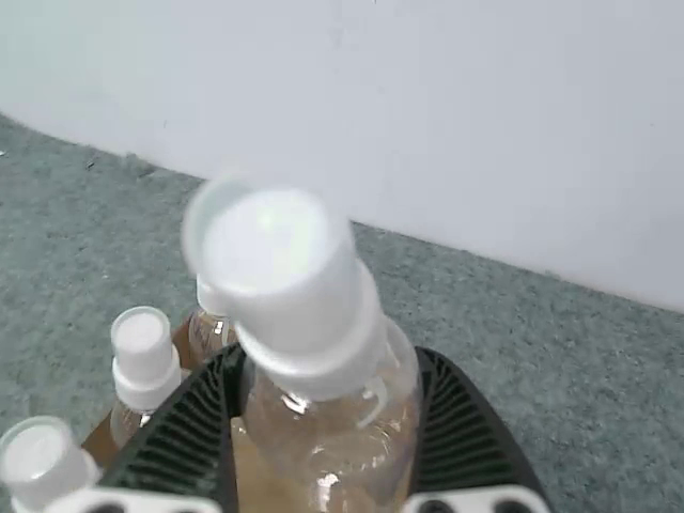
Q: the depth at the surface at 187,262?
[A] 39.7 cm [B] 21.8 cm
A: [A]
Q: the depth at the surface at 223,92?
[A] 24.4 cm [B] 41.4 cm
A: [B]
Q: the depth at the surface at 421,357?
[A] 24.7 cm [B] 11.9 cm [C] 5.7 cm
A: [B]
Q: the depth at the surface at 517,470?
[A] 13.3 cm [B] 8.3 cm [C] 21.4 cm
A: [B]
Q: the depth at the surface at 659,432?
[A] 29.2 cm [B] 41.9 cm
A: [A]
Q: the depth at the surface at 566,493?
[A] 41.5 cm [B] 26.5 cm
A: [B]
